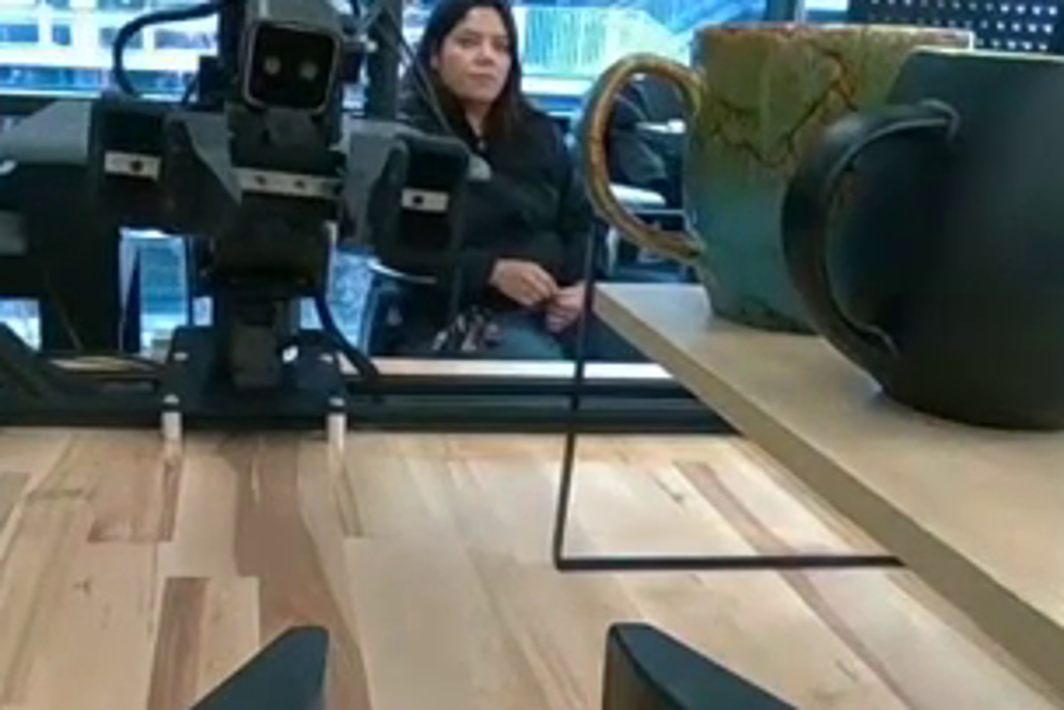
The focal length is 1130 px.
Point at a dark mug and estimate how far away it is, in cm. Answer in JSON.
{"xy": [988, 183], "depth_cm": 31.3}
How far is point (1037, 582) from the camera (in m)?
0.25
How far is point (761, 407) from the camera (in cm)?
36.0
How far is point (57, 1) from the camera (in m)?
3.40
